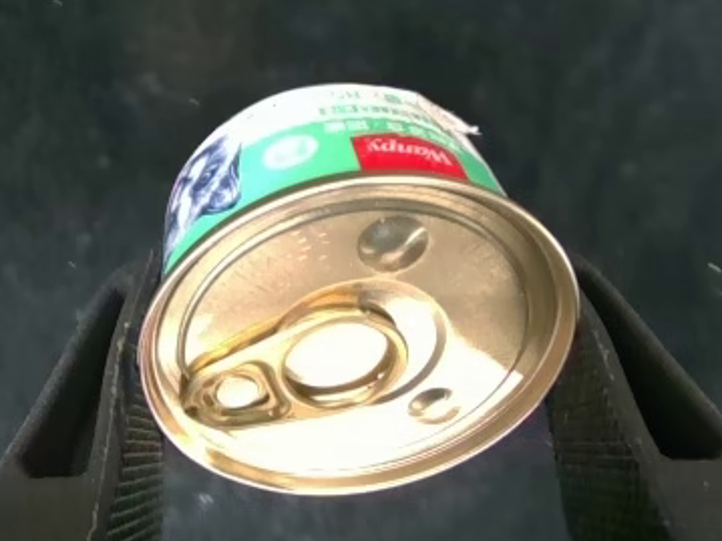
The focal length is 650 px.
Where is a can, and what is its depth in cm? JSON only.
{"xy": [356, 332], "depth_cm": 10.0}
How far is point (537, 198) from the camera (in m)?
0.173
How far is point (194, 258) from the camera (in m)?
0.088
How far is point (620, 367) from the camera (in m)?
0.093
